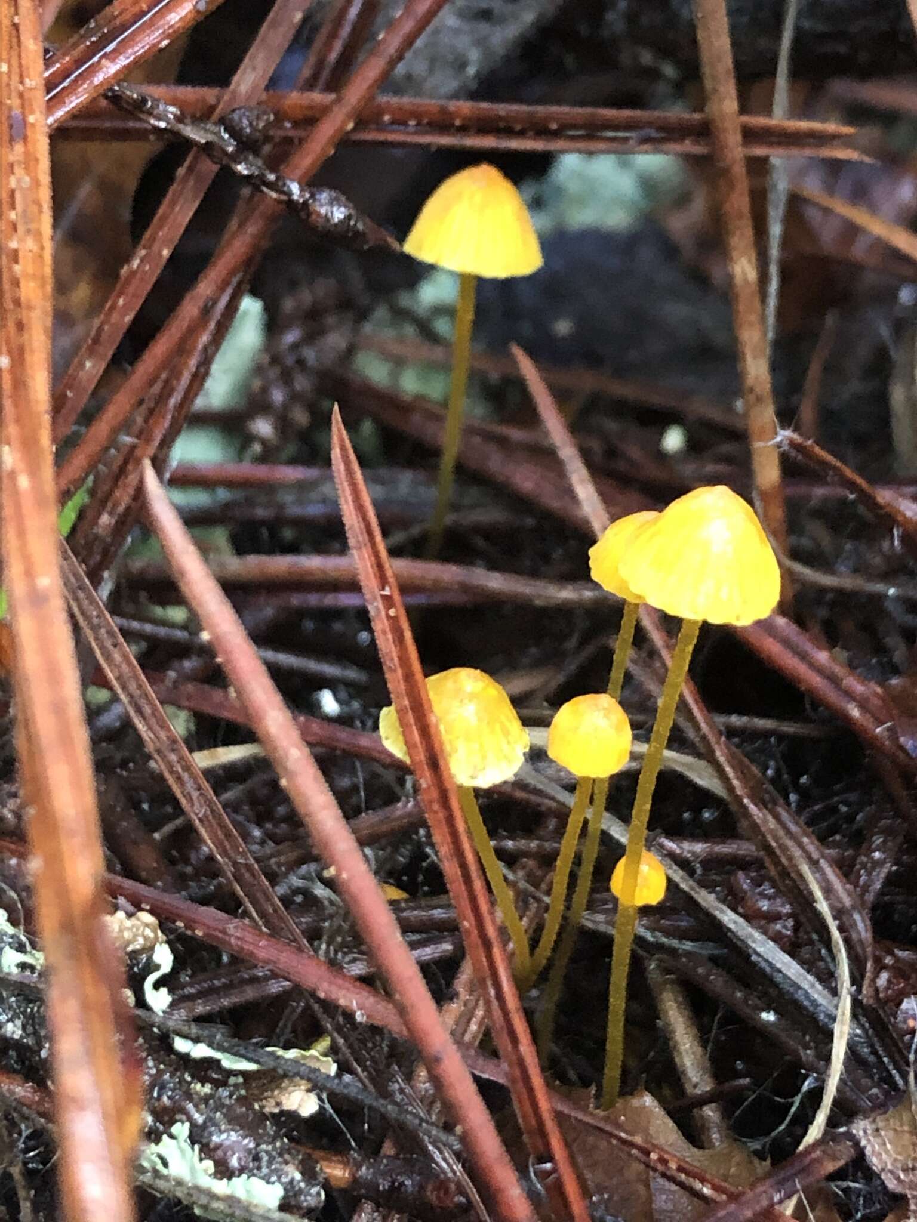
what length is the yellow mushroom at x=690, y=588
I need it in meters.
About 0.030 m.
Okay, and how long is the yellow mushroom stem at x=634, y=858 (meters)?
Somewhere around 0.026 m.
